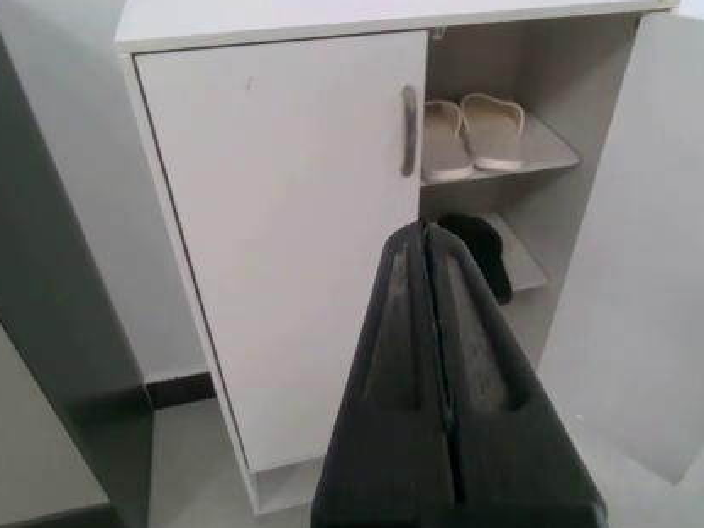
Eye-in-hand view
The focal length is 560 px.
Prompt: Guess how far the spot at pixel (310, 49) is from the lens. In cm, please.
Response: About 48.2 centimetres

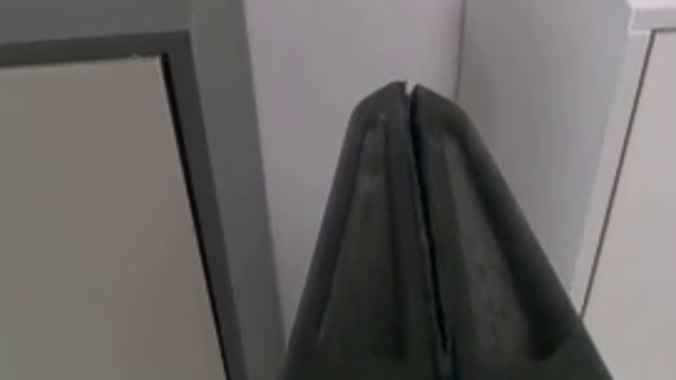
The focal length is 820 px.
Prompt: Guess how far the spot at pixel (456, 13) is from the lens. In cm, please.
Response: About 66.1 centimetres

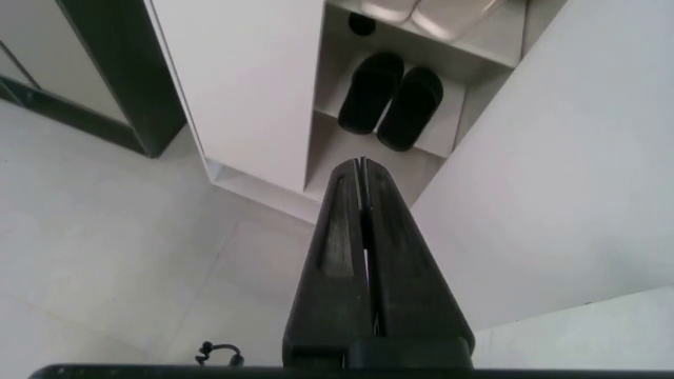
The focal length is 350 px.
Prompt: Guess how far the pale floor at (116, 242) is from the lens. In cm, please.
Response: About 96.4 centimetres

